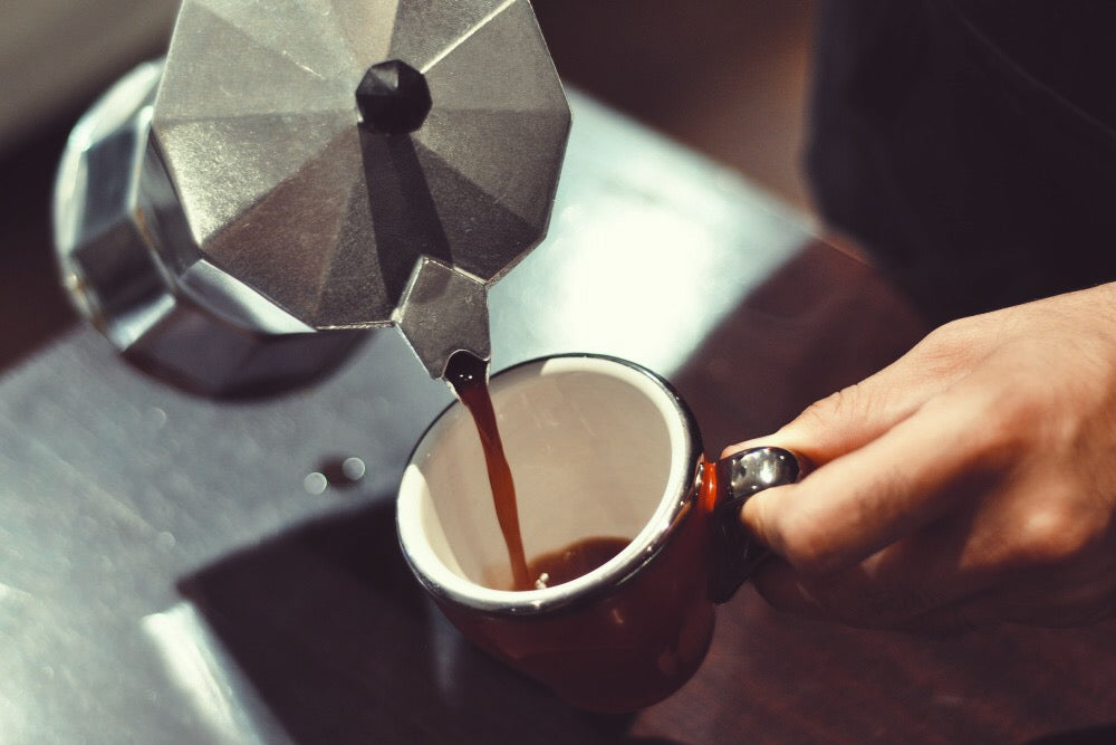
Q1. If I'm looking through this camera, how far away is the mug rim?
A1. 13.5 inches

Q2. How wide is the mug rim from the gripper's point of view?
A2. 2.7 inches

